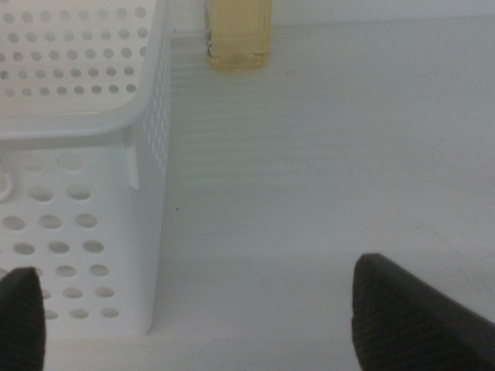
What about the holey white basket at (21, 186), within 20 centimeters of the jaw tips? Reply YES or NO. YES
